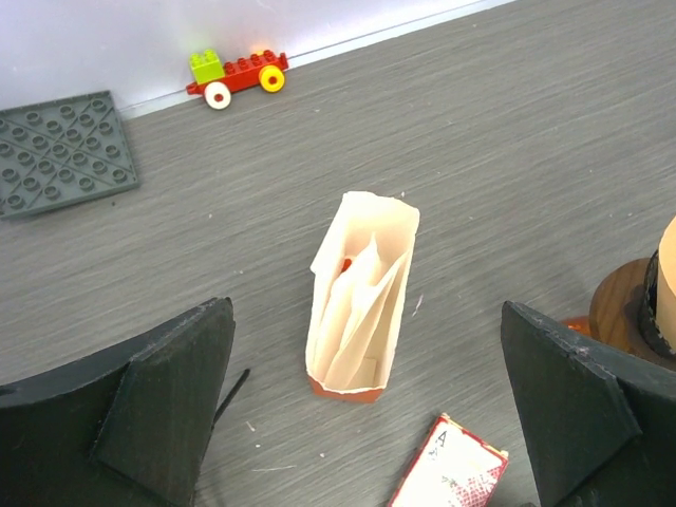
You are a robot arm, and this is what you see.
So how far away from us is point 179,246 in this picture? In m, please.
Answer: approx. 0.472 metres
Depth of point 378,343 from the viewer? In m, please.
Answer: approx. 0.309 metres
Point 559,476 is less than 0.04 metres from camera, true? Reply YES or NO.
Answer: NO
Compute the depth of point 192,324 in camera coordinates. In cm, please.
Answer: approx. 12.1 centimetres
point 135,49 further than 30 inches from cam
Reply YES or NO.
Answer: NO
